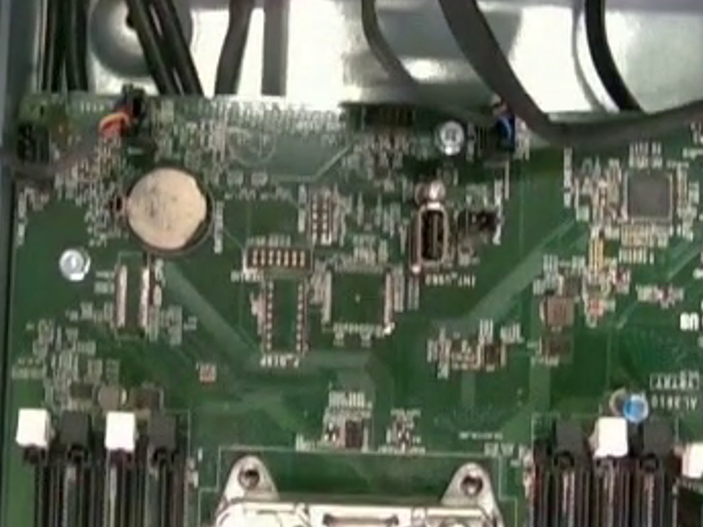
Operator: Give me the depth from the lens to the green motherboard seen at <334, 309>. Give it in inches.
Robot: Close to 8.1in.
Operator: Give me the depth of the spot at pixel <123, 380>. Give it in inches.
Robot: Close to 7.9in.
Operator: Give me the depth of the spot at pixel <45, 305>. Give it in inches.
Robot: Close to 7.9in.
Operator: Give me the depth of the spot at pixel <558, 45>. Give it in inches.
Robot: Close to 9.0in.
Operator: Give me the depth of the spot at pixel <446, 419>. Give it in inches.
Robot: Close to 8.1in.
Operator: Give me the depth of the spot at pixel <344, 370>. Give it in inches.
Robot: Close to 8.0in.
